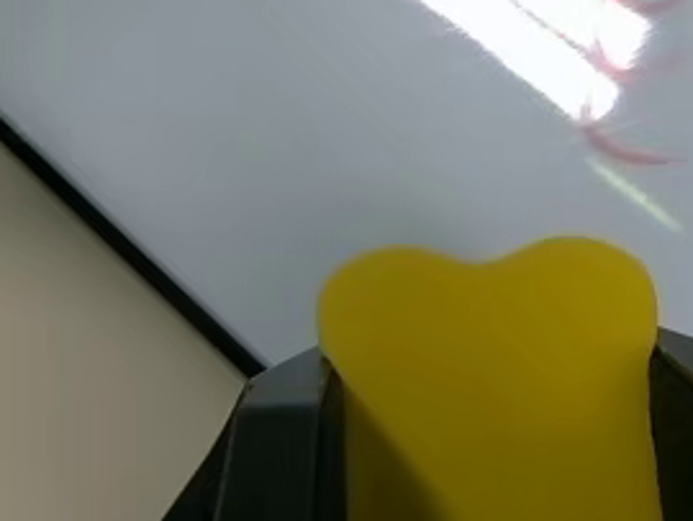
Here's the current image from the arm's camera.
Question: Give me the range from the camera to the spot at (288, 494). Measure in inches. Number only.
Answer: 3

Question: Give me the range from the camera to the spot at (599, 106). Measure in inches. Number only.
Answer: 6

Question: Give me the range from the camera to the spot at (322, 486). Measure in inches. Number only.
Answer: 3

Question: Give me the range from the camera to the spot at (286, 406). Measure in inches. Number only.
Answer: 3

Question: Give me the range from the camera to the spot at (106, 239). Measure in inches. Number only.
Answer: 8

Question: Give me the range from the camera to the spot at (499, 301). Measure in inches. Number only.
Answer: 4

